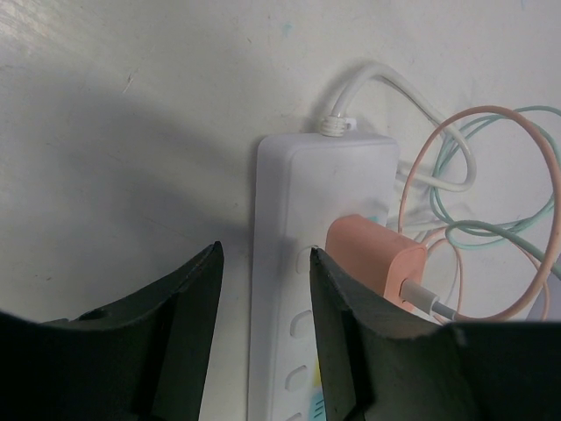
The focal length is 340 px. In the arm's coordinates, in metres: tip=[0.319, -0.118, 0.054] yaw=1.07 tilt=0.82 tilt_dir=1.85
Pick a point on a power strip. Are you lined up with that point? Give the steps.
Power strip: at (316, 179)
Going straight down, the gripper lands at: (219, 224)
Gap right in the image ≈ 0.033 m
Gap up in the image ≈ 0.027 m
Image right, in the arm's axes = (cos(yaw), sin(yaw)) = (cos(1.07), sin(1.07)) = (0.480, 0.877)
Image up, in the arm's axes = (-sin(yaw), cos(yaw)) = (-0.877, 0.480)
Move = gap right · image right + gap up · image up = 0.033 · (0.480, 0.877) + 0.027 · (-0.877, 0.480) = (-0.008, 0.042) m
Goal = tip + move = (0.319, -0.118) + (-0.008, 0.042) = (0.311, -0.076) m
Distance to move = √((-0.008)² + 0.042²) = 0.043 m
Lined up (within 0.02 m)? 0.043 ≥ 0.02, so no
